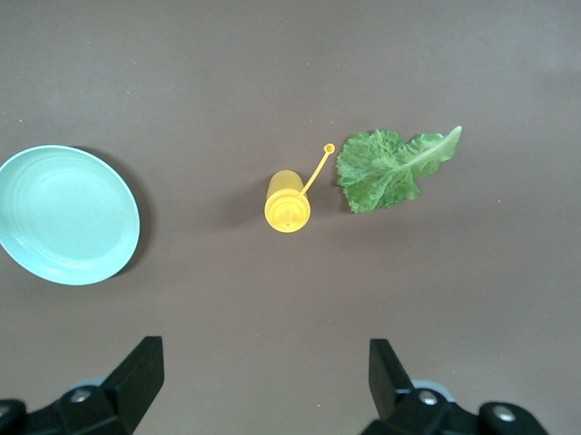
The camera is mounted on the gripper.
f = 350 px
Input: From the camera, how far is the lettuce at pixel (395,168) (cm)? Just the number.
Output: 47.9
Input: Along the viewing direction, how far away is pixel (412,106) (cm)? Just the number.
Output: 47.7
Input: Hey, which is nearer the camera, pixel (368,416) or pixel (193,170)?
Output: pixel (193,170)
